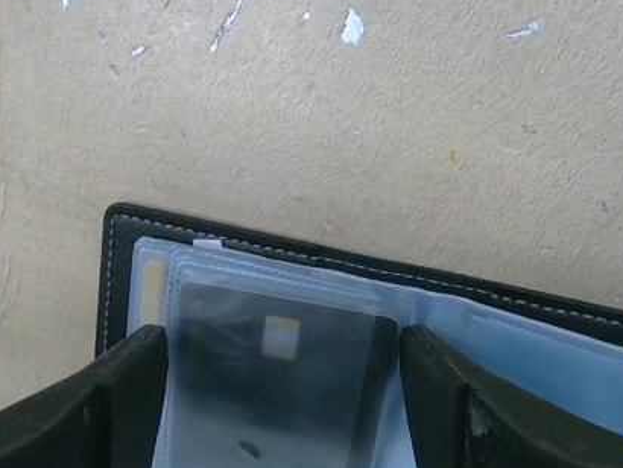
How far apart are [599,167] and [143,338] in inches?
4.26

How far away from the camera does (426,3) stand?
0.134 metres

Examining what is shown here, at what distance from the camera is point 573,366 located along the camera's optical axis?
0.464 ft

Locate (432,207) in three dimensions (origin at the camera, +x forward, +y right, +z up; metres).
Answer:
(0.144, 0.029, 0.006)

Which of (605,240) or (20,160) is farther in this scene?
(20,160)

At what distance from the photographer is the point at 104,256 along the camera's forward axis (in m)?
0.163

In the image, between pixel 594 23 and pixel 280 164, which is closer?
pixel 594 23

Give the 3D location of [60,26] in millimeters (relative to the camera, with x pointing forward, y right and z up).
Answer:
(152, -64, 52)

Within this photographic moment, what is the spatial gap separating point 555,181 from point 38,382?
159 millimetres

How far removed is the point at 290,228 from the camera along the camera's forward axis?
153 millimetres

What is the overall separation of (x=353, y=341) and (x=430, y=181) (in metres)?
0.043

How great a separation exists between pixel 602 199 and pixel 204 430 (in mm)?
114

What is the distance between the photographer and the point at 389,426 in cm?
15.3

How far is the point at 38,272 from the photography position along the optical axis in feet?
0.562

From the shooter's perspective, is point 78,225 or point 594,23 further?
point 78,225

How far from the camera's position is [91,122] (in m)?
0.156

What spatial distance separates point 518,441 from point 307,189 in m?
0.086

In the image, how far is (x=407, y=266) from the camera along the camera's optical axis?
0.148m

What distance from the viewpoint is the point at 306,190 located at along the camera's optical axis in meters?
0.149

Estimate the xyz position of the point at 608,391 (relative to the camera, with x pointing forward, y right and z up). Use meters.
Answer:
(0.141, 0.070, -0.037)

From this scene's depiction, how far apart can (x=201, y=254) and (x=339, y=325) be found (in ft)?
0.130
